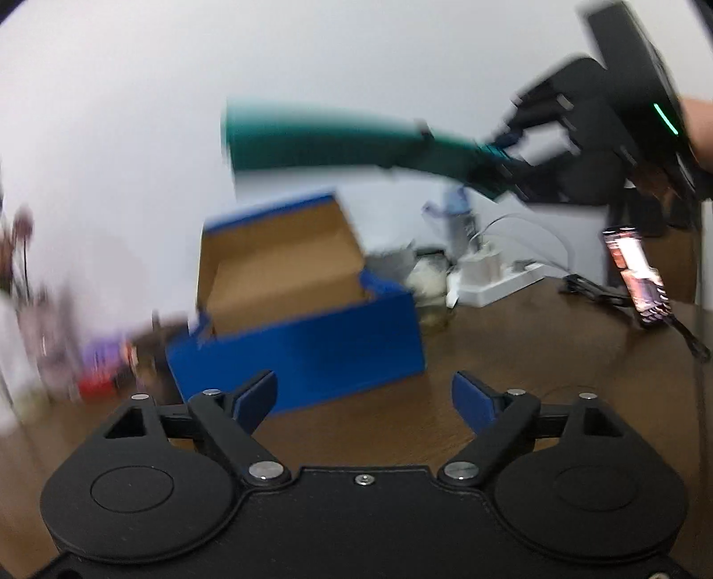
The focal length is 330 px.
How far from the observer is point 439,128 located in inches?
34.49

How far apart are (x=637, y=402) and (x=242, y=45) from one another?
1128mm

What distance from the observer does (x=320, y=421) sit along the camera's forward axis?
0.358 m

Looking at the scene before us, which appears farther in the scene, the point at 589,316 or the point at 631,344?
the point at 589,316

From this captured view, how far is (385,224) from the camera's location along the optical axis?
2.992 ft

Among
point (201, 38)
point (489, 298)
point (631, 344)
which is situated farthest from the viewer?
point (201, 38)

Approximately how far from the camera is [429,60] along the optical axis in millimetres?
824

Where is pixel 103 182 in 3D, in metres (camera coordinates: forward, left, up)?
(0.726, 0.773, 0.330)

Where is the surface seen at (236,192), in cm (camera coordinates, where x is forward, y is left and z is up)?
(82.1, 33.9, 27.1)

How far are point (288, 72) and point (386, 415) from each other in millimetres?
900

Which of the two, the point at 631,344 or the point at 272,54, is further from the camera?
the point at 272,54

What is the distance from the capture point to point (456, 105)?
0.870m

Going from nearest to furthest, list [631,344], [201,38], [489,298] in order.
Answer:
[631,344] → [489,298] → [201,38]

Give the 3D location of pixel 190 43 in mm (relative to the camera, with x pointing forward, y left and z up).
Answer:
(682, 515, 752)

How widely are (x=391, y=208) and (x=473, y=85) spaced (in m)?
0.509

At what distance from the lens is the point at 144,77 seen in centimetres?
67.9

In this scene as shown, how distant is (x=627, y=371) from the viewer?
22.7 centimetres

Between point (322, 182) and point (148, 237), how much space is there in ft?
1.712

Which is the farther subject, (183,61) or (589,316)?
(183,61)

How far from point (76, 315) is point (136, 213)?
15.92 inches

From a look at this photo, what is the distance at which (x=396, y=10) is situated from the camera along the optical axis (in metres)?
0.762

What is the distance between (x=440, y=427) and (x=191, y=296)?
2.619 ft

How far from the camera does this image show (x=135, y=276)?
80.0 cm
